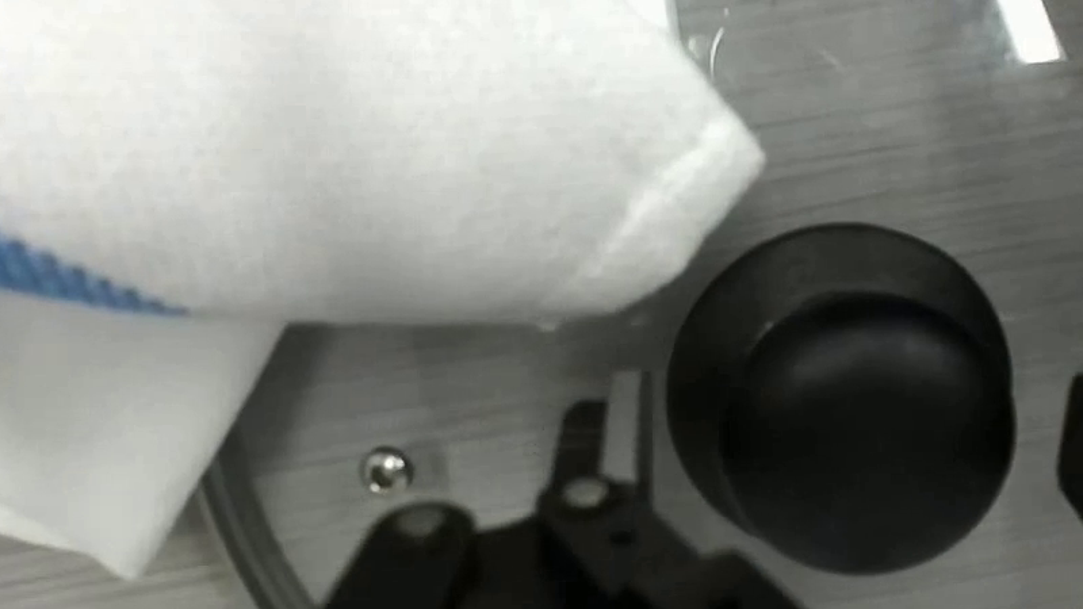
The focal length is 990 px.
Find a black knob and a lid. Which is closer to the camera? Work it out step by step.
Black knob: at (840, 367), depth ≈ 13.4 cm
Lid: at (1044, 31), depth ≈ 18.6 cm
Comparison: 13.4 < 18.6
Closer to the camera: black knob
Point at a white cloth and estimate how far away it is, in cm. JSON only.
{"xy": [244, 85], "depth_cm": 10.3}
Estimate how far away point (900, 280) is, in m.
0.147
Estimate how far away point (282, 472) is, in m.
0.206
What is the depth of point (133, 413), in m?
0.175
